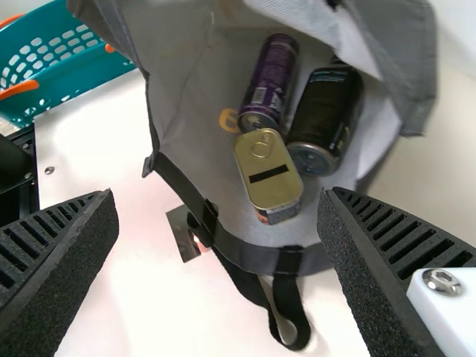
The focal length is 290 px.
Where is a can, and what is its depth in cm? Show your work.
Location: (271, 178)
Edges: (252, 131), (286, 219)
Size in pixels = √((286 - 252)² + (219 - 131)²) = 94 px
Physical size ≈ 10.6 cm
Distance from the camera = focal length × physical size / size in pixels = 290 × 10.6 / 94 = 32.7 cm
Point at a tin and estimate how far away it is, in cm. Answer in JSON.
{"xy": [329, 108], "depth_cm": 31.5}
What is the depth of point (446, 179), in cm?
31.9
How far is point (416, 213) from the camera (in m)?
0.307
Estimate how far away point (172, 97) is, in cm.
25.3
